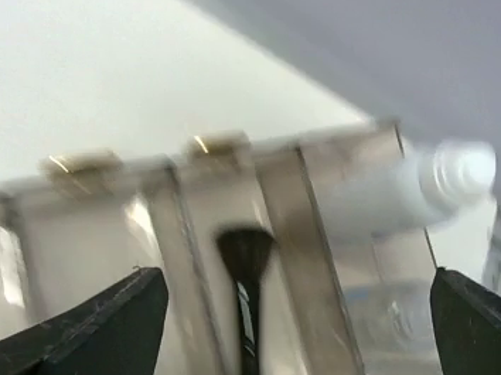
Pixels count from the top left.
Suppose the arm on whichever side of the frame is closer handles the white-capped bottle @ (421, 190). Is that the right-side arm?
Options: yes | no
yes
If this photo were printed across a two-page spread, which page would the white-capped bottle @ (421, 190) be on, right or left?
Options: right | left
right
